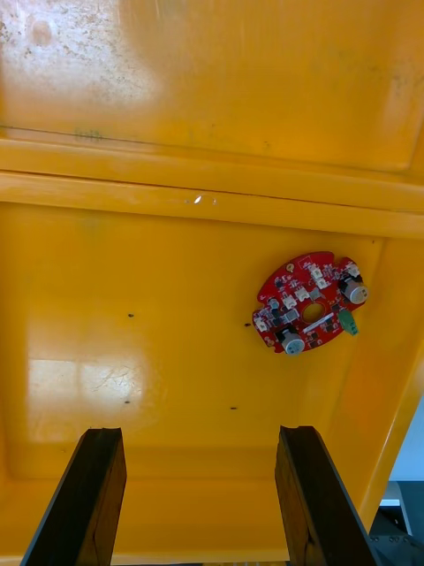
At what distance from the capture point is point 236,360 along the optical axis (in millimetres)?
298

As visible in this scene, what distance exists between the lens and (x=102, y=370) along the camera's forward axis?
291 mm

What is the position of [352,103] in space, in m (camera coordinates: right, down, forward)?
(0.102, -0.116, 0.235)

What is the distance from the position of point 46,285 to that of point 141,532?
0.746ft

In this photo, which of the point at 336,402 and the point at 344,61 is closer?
the point at 344,61

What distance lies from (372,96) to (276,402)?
0.258 m

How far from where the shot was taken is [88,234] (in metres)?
0.250

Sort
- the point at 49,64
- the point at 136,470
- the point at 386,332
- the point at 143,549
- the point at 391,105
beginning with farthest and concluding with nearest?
the point at 136,470
the point at 143,549
the point at 386,332
the point at 391,105
the point at 49,64

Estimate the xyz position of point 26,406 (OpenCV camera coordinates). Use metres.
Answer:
(-0.153, 0.114, 0.297)

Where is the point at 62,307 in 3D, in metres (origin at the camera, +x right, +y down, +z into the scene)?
(-0.109, 0.025, 0.268)

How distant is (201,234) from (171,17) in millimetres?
137

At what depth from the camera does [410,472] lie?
0.371m

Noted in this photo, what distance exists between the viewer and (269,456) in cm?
34.2

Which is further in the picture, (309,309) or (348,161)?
(309,309)

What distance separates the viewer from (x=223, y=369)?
300 millimetres

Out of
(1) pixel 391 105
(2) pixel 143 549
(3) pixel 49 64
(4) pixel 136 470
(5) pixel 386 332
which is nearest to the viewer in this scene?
(3) pixel 49 64

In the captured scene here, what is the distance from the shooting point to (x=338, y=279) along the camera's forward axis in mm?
269

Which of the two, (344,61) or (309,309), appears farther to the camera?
(309,309)

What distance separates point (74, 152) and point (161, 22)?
108 millimetres

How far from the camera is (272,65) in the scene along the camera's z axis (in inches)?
8.77

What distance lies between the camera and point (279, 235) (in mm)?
262

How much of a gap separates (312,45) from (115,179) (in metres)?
0.157

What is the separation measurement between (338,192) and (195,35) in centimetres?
13.2
